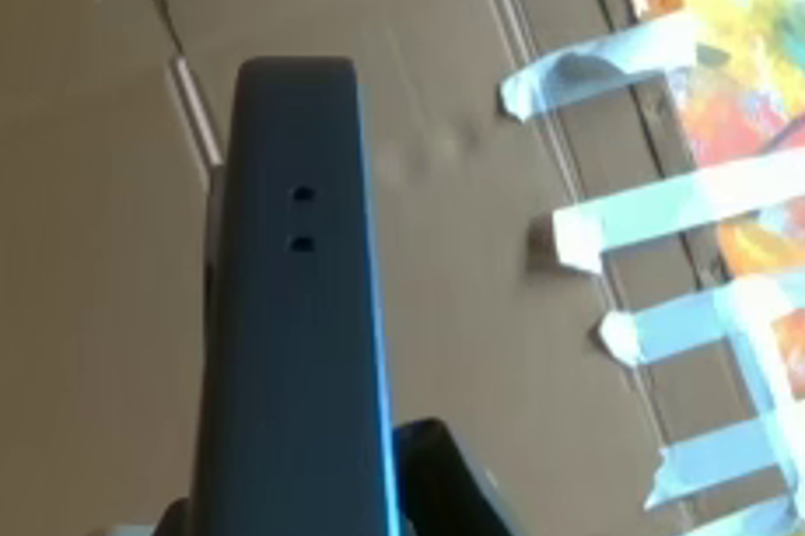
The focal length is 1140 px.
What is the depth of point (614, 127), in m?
1.041
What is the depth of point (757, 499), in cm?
106.2
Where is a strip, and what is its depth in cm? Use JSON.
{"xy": [593, 68], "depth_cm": 103.8}
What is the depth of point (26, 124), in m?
0.981
